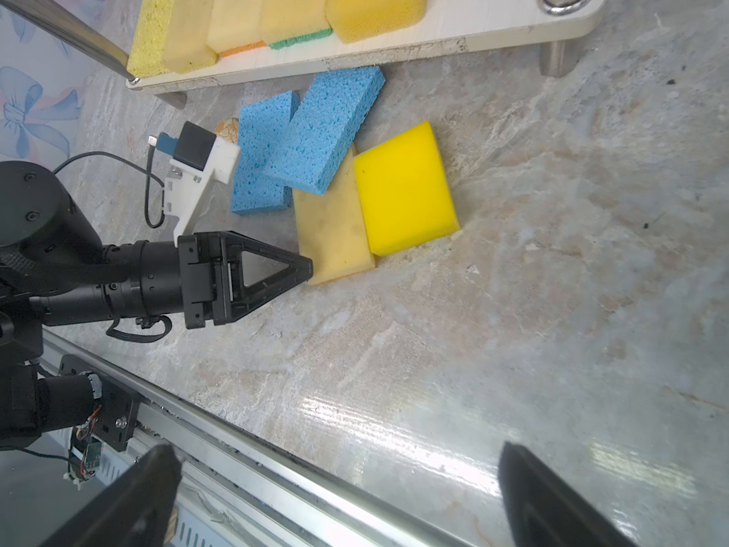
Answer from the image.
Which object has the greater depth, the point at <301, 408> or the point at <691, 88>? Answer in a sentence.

Looking at the point at <301, 408> and the point at <691, 88>, the one further back is the point at <301, 408>.

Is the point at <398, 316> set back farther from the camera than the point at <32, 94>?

No.

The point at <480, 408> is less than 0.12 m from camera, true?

No.

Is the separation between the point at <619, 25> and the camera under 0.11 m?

No.

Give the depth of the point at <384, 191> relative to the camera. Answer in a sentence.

The camera is separated from the point at <384, 191> by 0.290 m.

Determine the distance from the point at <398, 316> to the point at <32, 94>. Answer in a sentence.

In the real scene, the point at <398, 316> and the point at <32, 94> are separated by 0.770 m, point to point.

